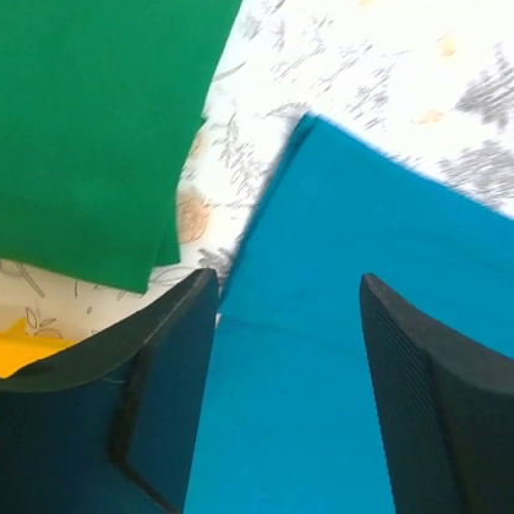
1. Determine how far the end effector tips are from the cloth near [289, 437]. No need to be exact.
16 centimetres.
